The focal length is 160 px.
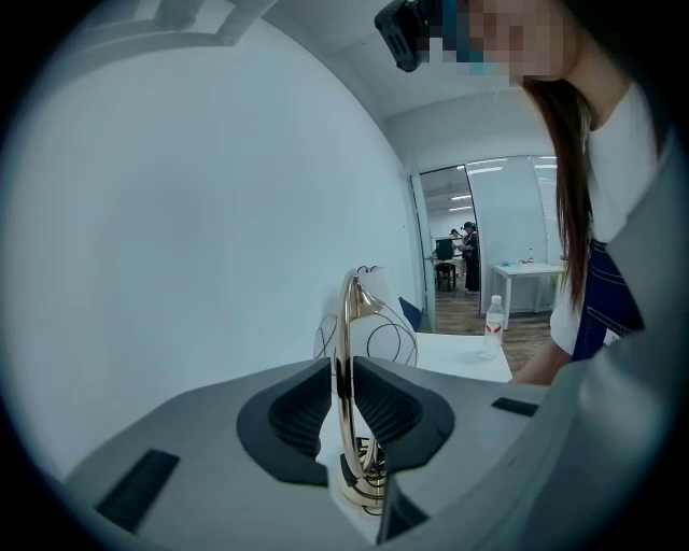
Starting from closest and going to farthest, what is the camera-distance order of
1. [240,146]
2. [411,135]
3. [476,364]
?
1. [240,146]
2. [476,364]
3. [411,135]

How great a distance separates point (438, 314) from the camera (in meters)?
2.473

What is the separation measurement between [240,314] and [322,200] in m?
0.470

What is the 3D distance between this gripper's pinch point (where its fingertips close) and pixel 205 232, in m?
0.354

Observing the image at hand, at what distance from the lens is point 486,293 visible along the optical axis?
2.036 meters

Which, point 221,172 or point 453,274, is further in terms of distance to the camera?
point 453,274

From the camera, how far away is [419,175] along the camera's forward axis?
84.83 inches

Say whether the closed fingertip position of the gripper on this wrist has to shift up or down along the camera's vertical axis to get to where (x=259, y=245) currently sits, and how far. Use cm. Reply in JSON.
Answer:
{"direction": "up", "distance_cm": 12.8}

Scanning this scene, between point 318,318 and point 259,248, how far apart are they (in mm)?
290

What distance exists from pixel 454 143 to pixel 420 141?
0.534 m

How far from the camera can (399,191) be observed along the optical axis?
1697mm

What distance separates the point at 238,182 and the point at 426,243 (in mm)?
2619

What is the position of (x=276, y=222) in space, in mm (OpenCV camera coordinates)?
(-185, -146, 407)

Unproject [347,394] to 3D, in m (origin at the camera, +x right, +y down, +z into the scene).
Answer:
(0.002, 0.082, 0.097)

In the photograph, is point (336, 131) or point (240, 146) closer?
point (240, 146)

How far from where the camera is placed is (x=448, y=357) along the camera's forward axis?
1.750 ft

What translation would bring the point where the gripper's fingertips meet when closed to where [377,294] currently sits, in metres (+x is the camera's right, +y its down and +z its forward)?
(0.093, 0.003, 0.382)

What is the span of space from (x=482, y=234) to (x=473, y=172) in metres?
0.944

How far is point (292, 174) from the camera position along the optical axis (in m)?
0.450

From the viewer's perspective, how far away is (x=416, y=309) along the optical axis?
1.212 m

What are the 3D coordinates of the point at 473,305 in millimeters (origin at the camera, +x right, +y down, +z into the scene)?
(2345, 531, 2479)

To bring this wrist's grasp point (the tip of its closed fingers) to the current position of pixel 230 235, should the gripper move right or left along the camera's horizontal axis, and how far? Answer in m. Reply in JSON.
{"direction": "left", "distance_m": 0.257}

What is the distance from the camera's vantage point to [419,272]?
2389 mm

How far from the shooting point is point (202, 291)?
10.09 inches

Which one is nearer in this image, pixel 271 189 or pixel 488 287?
pixel 271 189

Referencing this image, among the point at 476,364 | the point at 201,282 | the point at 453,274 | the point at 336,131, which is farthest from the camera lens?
the point at 453,274

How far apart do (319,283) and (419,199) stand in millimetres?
2471
